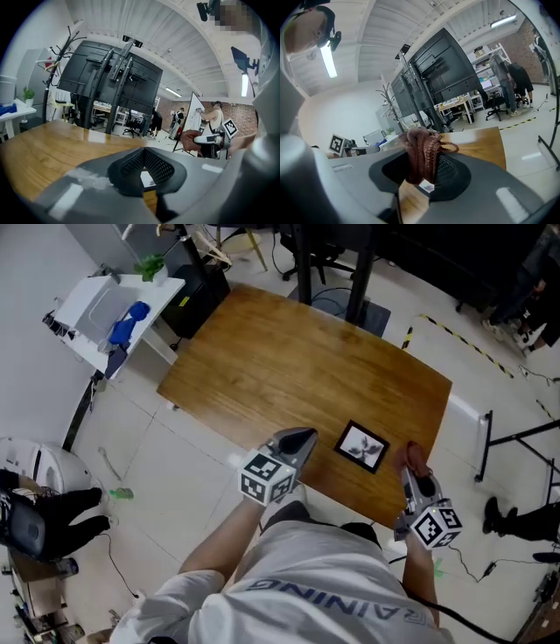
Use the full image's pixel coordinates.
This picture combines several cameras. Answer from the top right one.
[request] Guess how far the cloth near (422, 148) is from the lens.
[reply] About 0.3 ft from the camera.
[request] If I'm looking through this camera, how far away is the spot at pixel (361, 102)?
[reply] The spot at pixel (361, 102) sits about 6.0 ft away.
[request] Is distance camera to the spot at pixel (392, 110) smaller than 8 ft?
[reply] yes
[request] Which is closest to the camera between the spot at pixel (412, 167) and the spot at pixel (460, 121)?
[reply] That would be the spot at pixel (412, 167).
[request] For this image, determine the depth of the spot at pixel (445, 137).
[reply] Close to 1.7 ft.
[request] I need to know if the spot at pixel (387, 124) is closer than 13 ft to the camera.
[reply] yes
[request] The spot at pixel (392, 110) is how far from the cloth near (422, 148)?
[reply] Best guess: 4.0 ft.
